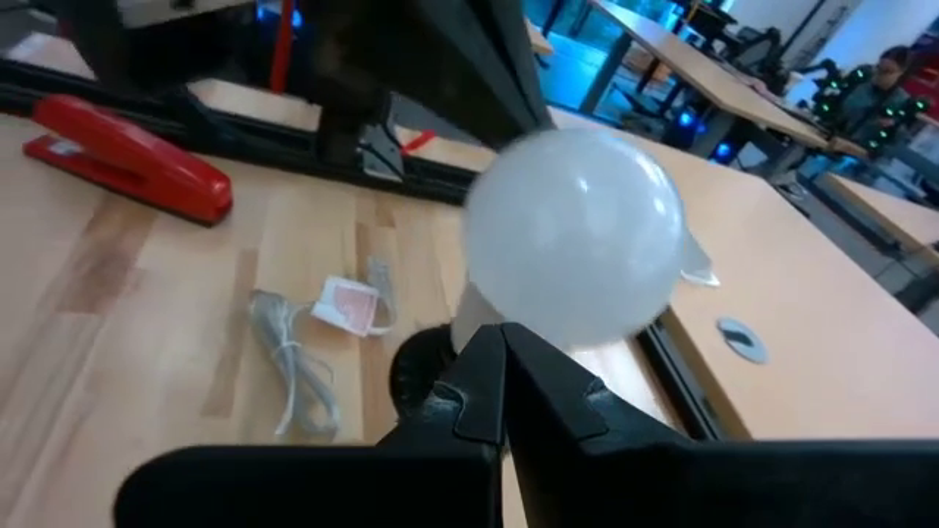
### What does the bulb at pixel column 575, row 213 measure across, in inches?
approximately 2.1 in

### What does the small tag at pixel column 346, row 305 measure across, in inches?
approximately 2.1 in

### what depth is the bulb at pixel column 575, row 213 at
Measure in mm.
approximately 110 mm

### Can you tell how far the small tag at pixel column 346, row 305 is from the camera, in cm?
approximately 43.3 cm

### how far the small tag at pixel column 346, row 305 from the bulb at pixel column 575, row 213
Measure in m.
approximately 0.354 m

